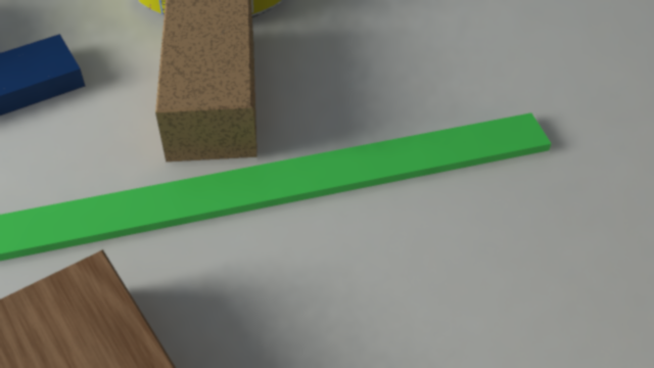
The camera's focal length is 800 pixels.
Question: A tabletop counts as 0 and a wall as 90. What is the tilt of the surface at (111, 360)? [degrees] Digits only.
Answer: 0

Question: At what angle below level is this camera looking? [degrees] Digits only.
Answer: 48

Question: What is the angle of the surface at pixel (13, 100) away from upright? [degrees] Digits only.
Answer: 0

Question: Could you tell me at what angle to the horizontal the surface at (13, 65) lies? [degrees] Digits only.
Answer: 0

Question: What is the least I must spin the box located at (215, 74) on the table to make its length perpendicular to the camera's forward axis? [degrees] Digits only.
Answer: 85

